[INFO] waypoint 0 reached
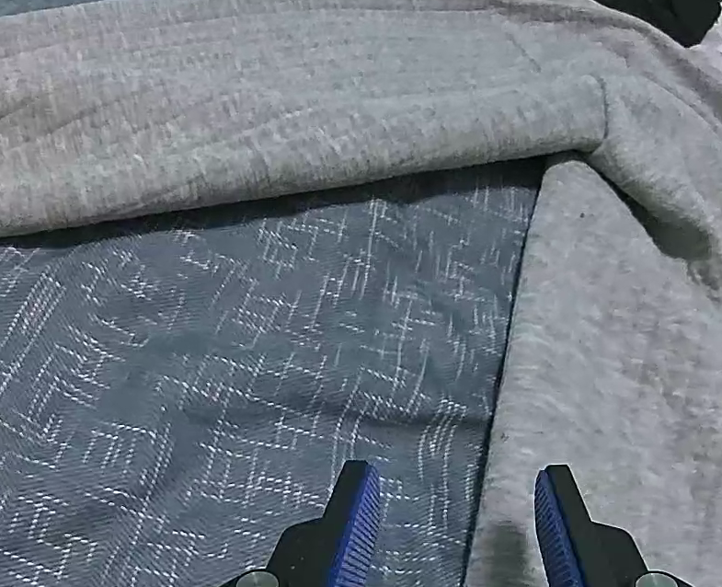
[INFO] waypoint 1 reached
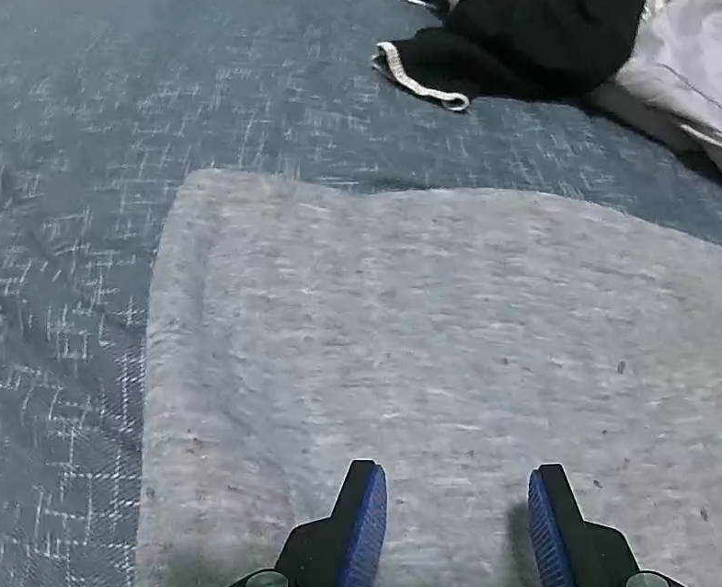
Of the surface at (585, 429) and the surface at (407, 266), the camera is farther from the surface at (407, 266).
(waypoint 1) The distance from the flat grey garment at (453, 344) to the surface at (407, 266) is 3 centimeters.
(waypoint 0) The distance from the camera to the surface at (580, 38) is 36 centimeters.
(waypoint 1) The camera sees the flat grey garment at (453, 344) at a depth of 17 centimeters.
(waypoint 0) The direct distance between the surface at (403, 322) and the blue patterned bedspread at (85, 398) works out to 11 centimeters.
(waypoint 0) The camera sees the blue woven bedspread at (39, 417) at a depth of 14 centimeters.
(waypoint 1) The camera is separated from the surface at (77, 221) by 20 centimeters.
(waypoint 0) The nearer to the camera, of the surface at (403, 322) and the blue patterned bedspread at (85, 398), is the blue patterned bedspread at (85, 398).
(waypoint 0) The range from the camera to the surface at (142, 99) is 20 centimeters.
